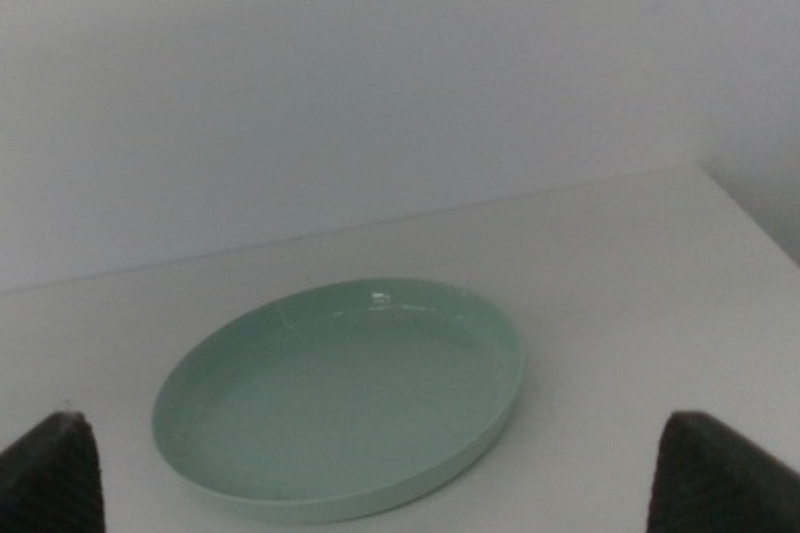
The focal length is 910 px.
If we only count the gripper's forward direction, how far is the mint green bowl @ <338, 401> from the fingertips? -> 297 millimetres
